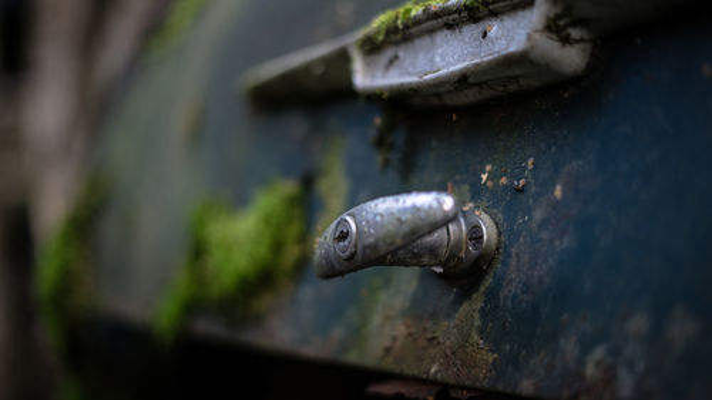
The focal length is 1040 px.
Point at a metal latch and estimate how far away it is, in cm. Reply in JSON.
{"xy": [409, 237], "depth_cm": 42.1}
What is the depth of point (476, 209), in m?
0.48
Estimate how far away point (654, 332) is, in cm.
39.8
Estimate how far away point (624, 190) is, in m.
0.42
